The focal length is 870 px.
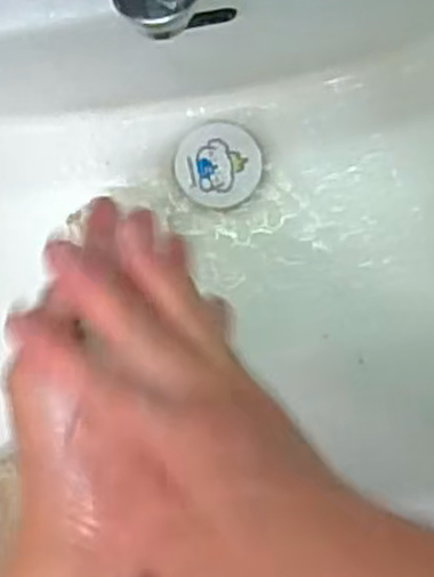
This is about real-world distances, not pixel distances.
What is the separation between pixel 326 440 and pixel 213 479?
31.1 centimetres

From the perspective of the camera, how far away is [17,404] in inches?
13.79

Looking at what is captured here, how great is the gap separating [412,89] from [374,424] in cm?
23.6

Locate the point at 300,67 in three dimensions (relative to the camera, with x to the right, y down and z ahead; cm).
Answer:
(6.2, -16.4, 62.8)

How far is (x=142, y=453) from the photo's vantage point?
32.6cm

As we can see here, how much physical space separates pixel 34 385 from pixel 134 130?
13.27 inches

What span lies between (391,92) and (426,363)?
0.630 ft

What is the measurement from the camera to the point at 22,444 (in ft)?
1.150

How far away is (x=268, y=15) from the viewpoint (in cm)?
61.8

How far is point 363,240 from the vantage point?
2.059 ft

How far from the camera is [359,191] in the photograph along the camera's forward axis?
2.062 ft

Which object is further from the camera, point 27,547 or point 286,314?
point 286,314

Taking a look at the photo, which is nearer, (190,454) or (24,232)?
(190,454)

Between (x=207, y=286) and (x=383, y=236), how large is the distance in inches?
5.20

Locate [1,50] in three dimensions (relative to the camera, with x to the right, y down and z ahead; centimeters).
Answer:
(-15.0, -16.5, 59.2)

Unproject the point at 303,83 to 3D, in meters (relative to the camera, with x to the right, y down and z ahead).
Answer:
(0.064, -0.152, 0.629)

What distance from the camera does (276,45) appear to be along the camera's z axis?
24.59 inches

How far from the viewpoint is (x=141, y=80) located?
632 millimetres

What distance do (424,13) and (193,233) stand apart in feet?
0.752

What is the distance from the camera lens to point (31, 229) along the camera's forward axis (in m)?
0.639
